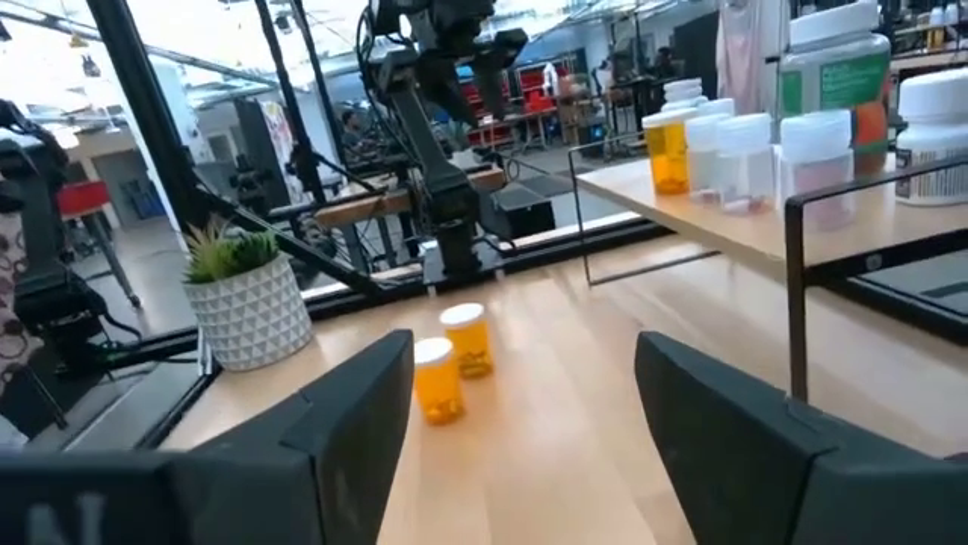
fingertips to the white cap located at (932,91) along approach axis: 7 inches
the white cap located at (932,91) sideways distance from gripper: 9 inches to the right
TCP vertical move in camera frame for the white cap located at (932,91): Up
